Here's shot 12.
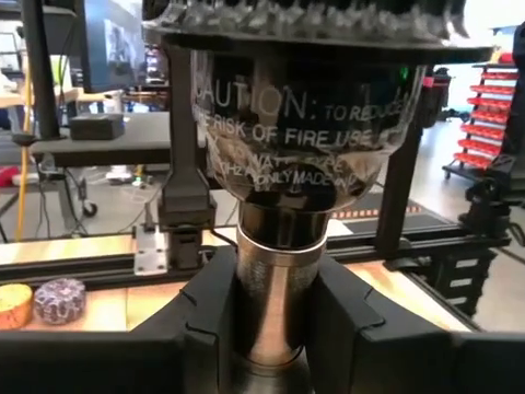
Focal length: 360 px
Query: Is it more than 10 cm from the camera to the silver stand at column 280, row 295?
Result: No
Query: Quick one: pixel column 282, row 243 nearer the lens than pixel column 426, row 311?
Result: Yes
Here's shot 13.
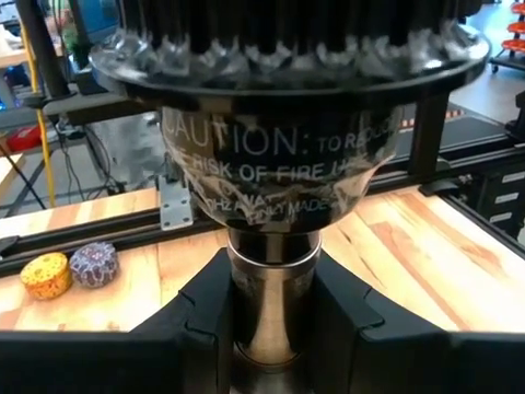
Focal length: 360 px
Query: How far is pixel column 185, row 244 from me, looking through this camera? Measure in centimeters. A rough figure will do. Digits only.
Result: 47
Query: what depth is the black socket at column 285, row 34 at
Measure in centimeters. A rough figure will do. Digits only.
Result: 4
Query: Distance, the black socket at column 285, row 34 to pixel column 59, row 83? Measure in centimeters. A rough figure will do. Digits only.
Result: 73
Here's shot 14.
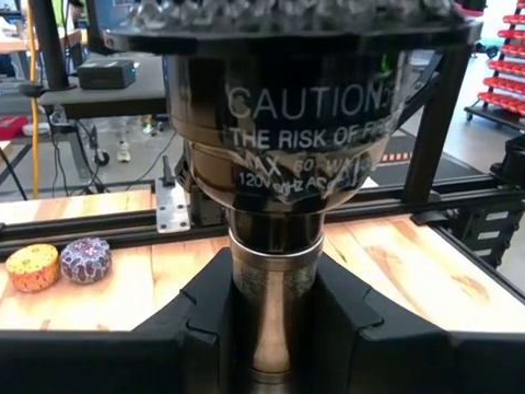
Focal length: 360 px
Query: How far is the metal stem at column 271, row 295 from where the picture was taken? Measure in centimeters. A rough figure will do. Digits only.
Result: 8
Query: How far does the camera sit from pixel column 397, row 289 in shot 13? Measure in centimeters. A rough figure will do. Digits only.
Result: 39
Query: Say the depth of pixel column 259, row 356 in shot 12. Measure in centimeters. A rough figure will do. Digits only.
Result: 8
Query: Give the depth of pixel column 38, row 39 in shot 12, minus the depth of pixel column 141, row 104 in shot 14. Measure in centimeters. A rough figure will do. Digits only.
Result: 11
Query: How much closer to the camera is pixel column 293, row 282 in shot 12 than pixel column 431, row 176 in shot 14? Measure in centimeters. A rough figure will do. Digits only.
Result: 41
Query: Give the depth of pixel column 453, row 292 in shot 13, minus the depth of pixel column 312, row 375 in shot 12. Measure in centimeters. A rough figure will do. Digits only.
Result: 30
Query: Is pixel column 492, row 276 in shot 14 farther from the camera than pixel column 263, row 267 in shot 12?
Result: Yes
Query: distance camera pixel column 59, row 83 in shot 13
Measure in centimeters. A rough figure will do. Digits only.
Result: 64
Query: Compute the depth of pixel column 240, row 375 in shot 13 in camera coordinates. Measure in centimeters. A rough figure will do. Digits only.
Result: 8
